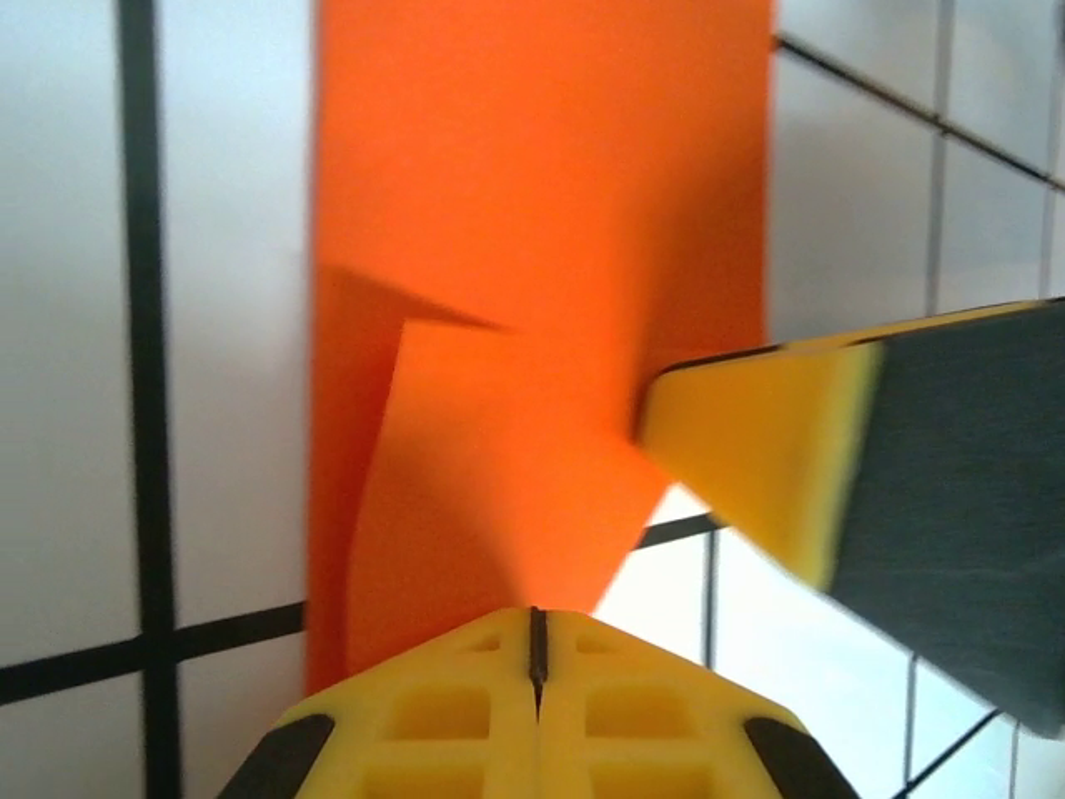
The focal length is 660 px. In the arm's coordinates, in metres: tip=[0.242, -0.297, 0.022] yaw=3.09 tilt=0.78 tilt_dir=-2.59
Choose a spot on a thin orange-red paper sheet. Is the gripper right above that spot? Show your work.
Thin orange-red paper sheet: pixel (541, 190)
Spot straight below the gripper: (492, 619)
Gap right in the picture ≈ 0.009 m
Gap up in the picture ≈ 0.068 m
Picture right, in the arm's axes = (cos(yaw), sin(yaw)) = (cos(3.09), sin(3.09)) = (-0.999, 0.052)
Picture up, in the arm's axes = (-sin(yaw), cos(yaw)) = (-0.052, -0.999)
Move = gap right × picture right + gap up × picture up = 0.009 × (-0.999, 0.052) + 0.068 × (-0.052, -0.999) = (-0.013, -0.067) m
New position = tip + move = (0.242, -0.297) + (-0.013, -0.067) = (0.229, -0.364) m
Distance to move = √((-0.013)² + (-0.067)²) = 0.068 m
Lined up (within 0.02 m)? 0.068 ≥ 0.02, so no
